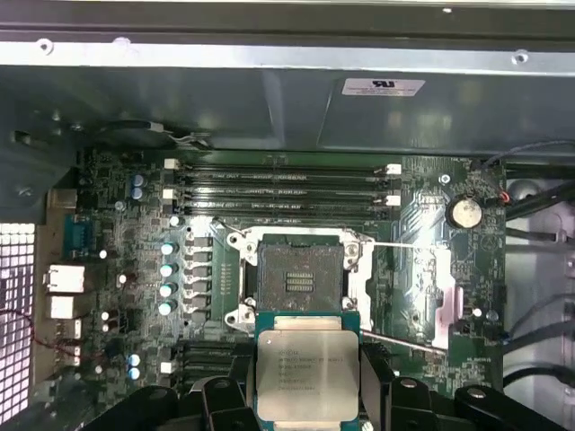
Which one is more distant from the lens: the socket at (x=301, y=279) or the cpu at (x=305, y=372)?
socket

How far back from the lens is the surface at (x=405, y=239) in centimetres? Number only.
24.9

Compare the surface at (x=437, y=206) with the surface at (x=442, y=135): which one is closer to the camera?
surface at (x=442, y=135)

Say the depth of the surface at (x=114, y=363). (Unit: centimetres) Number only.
25.0

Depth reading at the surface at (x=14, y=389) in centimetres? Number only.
20.3

